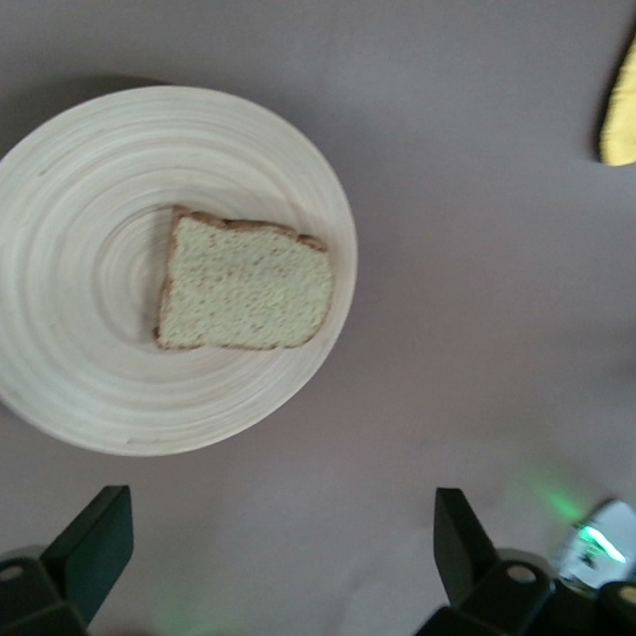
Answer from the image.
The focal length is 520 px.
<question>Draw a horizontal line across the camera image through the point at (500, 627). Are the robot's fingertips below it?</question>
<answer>No.</answer>
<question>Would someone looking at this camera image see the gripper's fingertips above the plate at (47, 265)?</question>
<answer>No.</answer>
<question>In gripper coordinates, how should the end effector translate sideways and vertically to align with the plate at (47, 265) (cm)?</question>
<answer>Shift 18.1 centimeters to the left and 8.6 centimeters up.</answer>
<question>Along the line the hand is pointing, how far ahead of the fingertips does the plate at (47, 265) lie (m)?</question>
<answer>Around 0.207 meters to go.</answer>
